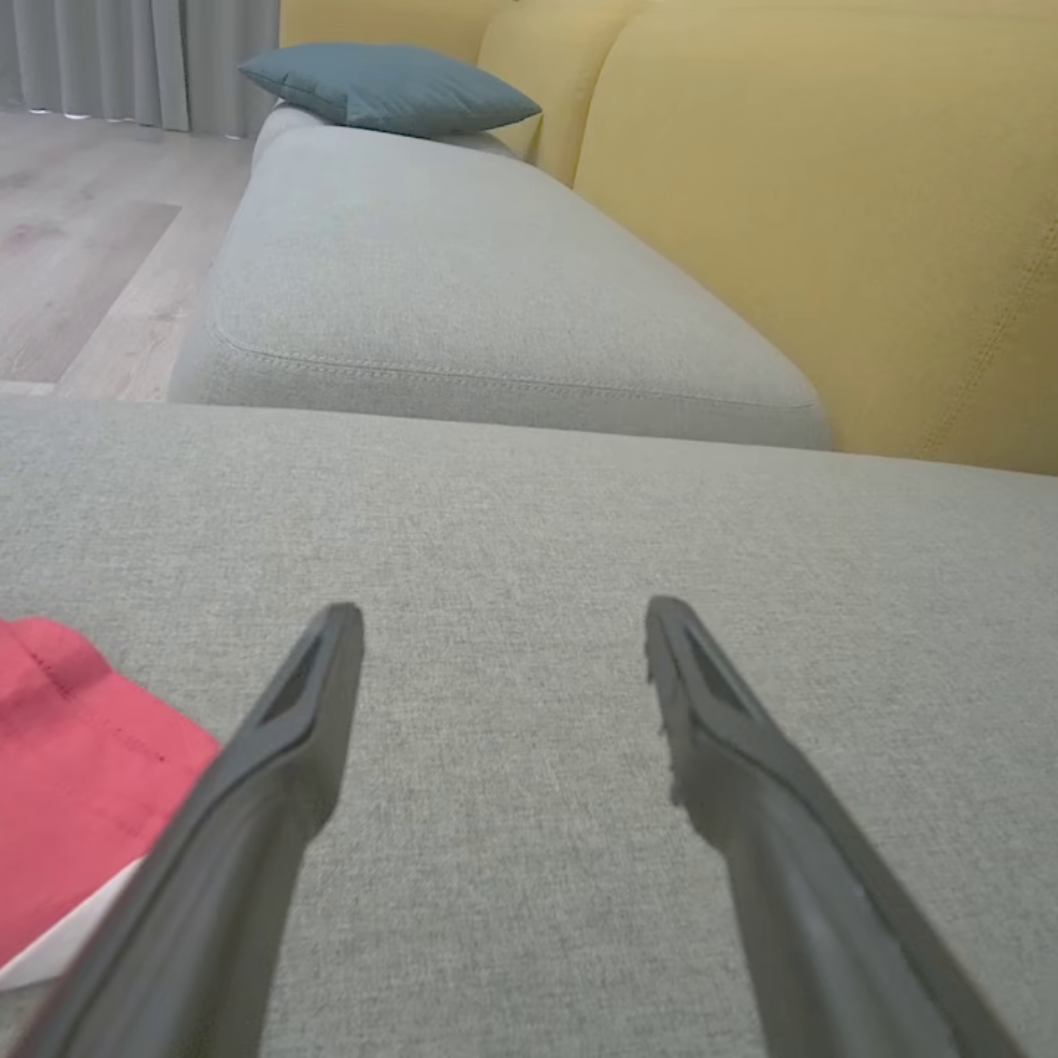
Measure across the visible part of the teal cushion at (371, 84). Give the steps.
Actual span ≈ 64.7 cm
Edges: (243, 65), (538, 110)
Span in pixels = √((538 − 243)² + (110 − 65)²) = 298 px
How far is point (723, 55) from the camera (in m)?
0.931
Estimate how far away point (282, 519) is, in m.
0.266
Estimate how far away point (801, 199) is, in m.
0.756
